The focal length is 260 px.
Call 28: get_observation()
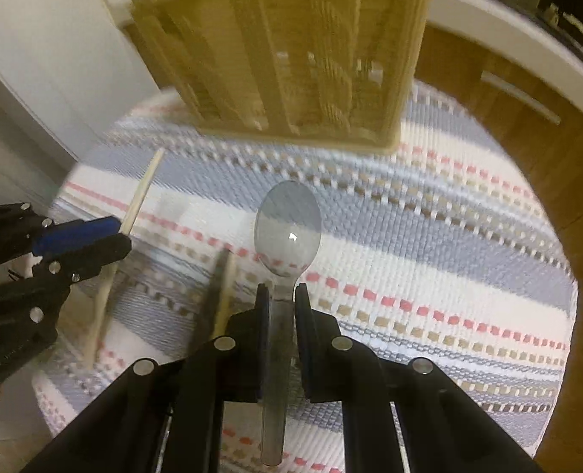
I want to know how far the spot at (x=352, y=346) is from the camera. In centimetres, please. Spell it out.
eight centimetres
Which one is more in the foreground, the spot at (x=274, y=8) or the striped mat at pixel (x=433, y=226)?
the spot at (x=274, y=8)
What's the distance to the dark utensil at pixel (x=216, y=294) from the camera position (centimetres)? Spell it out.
seventeen centimetres
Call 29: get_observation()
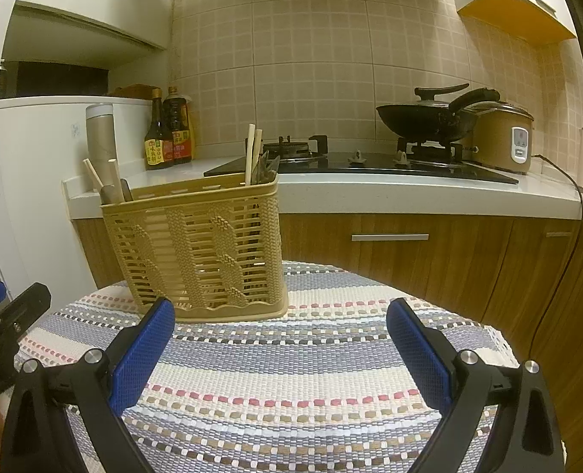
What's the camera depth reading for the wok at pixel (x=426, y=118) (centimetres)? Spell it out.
fifty-three centimetres
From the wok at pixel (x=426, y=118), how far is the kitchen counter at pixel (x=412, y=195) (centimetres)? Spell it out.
thirty centimetres
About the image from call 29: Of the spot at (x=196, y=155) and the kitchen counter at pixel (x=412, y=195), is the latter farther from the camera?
no
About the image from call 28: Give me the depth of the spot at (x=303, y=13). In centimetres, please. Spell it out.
nine centimetres
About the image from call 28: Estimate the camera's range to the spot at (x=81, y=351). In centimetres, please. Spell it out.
sixteen centimetres
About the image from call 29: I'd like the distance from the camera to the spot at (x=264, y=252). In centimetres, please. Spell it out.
twenty-four centimetres
